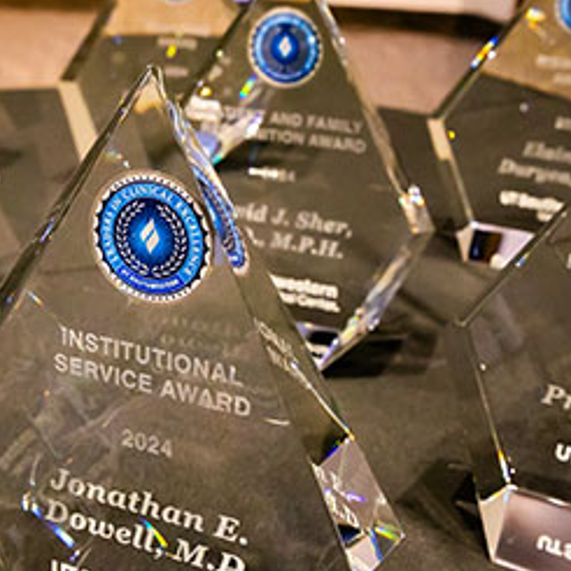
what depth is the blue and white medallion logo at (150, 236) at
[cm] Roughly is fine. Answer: 34 centimeters from the camera.
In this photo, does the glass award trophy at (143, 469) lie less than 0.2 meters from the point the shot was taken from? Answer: Nope
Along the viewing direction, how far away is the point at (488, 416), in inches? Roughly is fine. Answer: 18 inches.
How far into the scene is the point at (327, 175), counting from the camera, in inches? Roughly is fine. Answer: 23 inches from the camera.
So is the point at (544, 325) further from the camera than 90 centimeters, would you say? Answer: Nope
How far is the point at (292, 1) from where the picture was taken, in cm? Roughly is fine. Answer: 56 centimeters or so.
